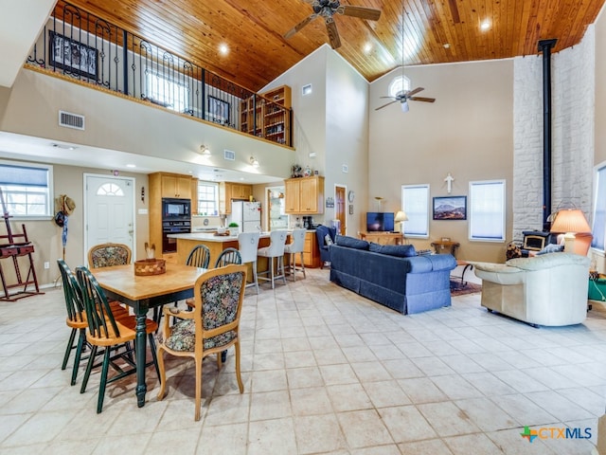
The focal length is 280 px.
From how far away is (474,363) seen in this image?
249 centimetres

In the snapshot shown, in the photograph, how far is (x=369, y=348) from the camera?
2.79 meters

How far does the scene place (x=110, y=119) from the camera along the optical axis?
13.2 feet

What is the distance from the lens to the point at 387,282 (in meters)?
3.97

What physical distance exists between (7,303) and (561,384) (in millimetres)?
6650

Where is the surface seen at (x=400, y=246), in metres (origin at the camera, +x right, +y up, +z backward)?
(1.37, -0.27, -3.93)

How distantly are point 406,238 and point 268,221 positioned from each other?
165 inches

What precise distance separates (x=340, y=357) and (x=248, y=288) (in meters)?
2.71

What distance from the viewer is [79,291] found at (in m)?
2.03

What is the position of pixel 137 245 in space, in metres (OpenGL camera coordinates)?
(-3.73, -0.40, -6.28)

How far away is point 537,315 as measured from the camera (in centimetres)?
322

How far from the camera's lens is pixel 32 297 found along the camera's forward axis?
4.45 metres

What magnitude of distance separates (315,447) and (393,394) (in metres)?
0.76

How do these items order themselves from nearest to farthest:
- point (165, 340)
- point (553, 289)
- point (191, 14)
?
point (165, 340) < point (553, 289) < point (191, 14)

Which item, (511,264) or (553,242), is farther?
(553,242)

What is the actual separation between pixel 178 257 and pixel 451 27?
24.1 ft

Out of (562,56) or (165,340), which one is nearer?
(165,340)

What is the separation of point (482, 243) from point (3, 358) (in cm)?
889

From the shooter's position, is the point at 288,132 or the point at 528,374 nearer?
the point at 528,374

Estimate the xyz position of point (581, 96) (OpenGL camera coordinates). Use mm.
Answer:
(5729, 2694, -5719)

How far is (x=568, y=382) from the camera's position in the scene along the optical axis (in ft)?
7.19

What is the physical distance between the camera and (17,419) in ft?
5.88

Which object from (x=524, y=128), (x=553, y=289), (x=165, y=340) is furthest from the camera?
(x=524, y=128)
